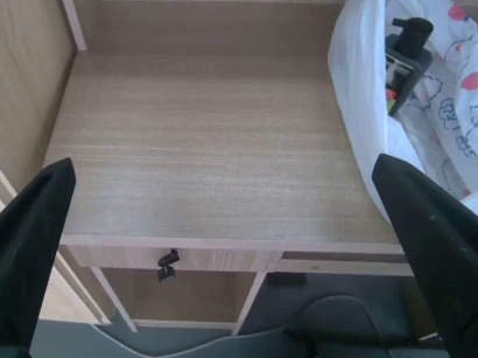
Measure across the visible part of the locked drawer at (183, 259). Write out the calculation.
True span ~ 28.0 cm
Endpoints: (73, 256), (277, 262)
Span in the image = sqrt((277 - 73)**2 + (262 - 256)**2) = 204 px
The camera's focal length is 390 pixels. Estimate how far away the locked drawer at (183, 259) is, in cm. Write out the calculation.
Distance = focal length * true span / span in the image = 390 * 28.0 / 204 = 53.5 cm
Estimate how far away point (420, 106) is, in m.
0.530
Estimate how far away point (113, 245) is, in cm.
44.6
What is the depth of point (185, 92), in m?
0.554
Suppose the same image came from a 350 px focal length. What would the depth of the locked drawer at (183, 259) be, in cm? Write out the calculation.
Distance = focal length * true span / span in the image = 350 * 28.0 / 204 = 48.0 cm
